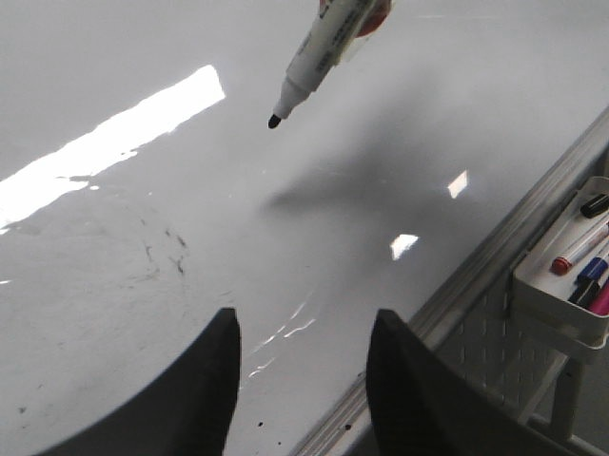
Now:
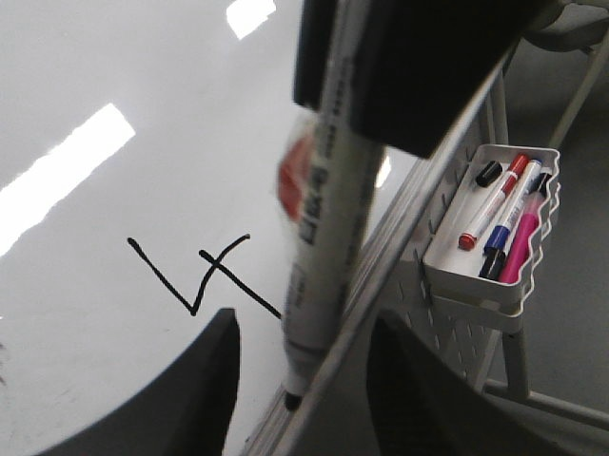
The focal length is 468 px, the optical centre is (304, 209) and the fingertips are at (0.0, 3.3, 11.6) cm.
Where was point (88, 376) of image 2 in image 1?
[244, 285]
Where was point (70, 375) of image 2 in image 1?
[231, 281]
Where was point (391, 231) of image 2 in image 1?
[511, 233]
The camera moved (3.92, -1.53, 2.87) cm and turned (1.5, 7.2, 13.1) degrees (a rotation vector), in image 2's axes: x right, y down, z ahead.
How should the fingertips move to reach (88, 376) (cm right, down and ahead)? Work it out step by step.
In image 1: (244, 285)
Lens distortion: small
With the camera's turn undone = (244, 285) rotated by (-1.5, -7.2, -13.1) degrees = (204, 318)
Shift in x = 204 - 88 = 116 px
Pixels from centre = 204 - 304 = -100 px
Depth = (focal length · move right - pixels from centre · move ahead) / shift = (468 · 3.92 - (-100) · 2.87) / 116 = (1834.56 - (-287)) / 116 = 2121.56 / 116 = 18.3 cm
Right of the camera = (x - centre x) · depth / focal length = (88 - 304) · 18.3 / 468 = -8.4 cm
Down from the camera = (y - centre y) · depth / focal length = (376 - 209) · 18.3 / 468 = 6.5 cm
From the fingertips = (right, down, depth) - fingertips = (-8.4, 6.5, 18.3) - (0.0, 3.3, 11.6) = (-8.4, 3.2, 6.7) cm
Is that point where the fingertips would close? no
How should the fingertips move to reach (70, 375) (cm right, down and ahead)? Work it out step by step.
In image 1: (231, 281)
Lens distortion: small
With the camera's turn undone = (231, 281) rotated by (-1.5, -7.2, -13.1) degrees = (190, 318)
Shift in x = 190 - 70 = 120 px
Pixels from centre = 190 - 304 = -114 px
Depth = (focal length · move right - pixels from centre · move ahead) / shift = (468 · 3.92 - (-114) · 2.87) / 120 = (1834.56 - (-327.18)) / 120 = 2161.74 / 120 = 18.0 cm
Right of the camera = (x - centre x) · depth / focal length = (70 - 304) · 18.0 / 468 = -9.0 cm
Down from the camera = (y - centre y) · depth / focal length = (375 - 209) · 18.0 / 468 = 6.4 cm
From the fingertips = (right, down, depth) - fingertips = (-9.0, 6.4, 18.0) - (0.0, 3.3, 11.6) = (-9.0, 3.1, 6.4) cm
Is that point where the fingertips would close? no
